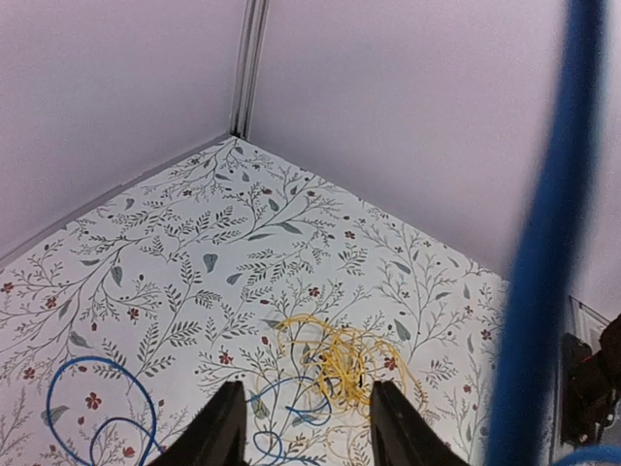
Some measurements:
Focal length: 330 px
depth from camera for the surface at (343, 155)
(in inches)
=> 24.2 in
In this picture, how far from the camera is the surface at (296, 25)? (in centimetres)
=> 52.3 cm
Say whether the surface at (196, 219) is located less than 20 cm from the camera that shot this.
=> Nope
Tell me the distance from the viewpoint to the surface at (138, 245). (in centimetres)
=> 39.0 cm
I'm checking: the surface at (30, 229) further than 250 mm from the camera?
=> Yep
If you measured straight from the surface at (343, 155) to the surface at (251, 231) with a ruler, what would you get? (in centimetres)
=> 25.9 cm
